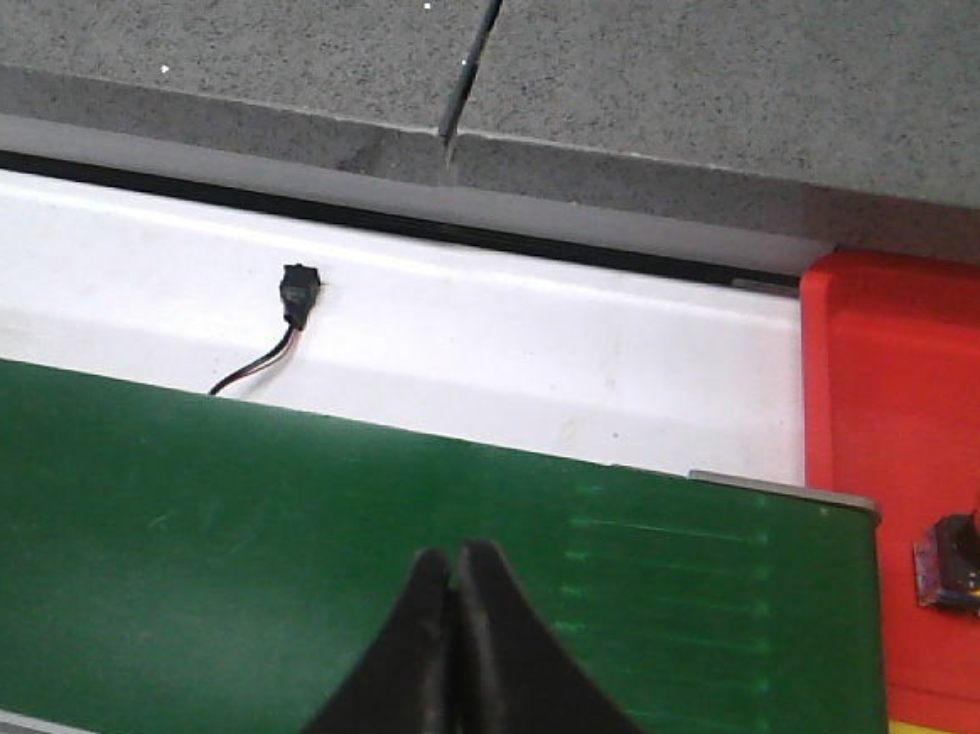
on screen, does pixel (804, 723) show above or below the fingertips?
below
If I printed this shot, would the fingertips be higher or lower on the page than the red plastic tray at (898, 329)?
lower
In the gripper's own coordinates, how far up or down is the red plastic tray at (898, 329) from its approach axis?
down by 0.067 meters
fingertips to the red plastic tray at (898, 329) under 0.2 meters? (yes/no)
no
